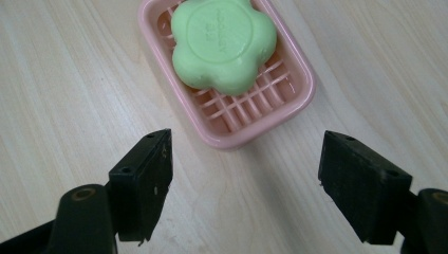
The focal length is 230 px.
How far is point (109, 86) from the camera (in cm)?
19.0
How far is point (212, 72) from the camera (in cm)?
13.1
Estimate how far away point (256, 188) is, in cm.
17.3
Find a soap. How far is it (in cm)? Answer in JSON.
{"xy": [224, 43], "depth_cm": 13.0}
